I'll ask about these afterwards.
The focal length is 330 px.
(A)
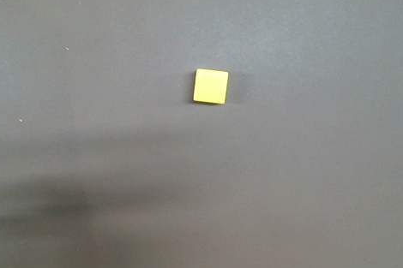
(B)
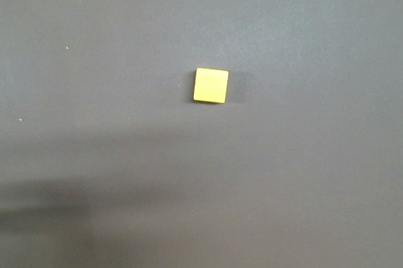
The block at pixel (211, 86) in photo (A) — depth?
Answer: About 52.6 cm from the camera.
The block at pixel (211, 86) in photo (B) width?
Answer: It measures about 5.1 cm.
